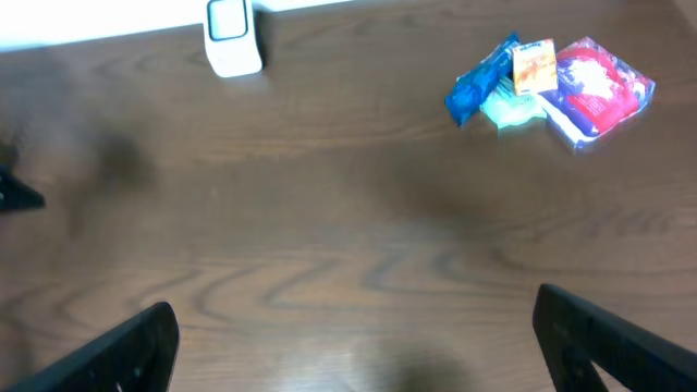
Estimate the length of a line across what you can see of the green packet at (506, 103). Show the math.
True size ~ 6.7 cm
Edges: (491, 92), (528, 120)
Apparent size = sqrt((528 - 491)**2 + (120 - 92)**2) = 46 px
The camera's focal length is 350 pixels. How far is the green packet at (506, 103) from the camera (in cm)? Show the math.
Depth = focal length * true size / apparent size = 350 * 6.7 / 46 = 51.0 cm
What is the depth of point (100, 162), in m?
0.606
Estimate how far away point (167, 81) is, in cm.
66.6
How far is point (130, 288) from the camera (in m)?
0.504
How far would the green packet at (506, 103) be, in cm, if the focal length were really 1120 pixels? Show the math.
Depth = focal length * true size / apparent size = 1120 * 6.7 / 46 = 163.1 cm
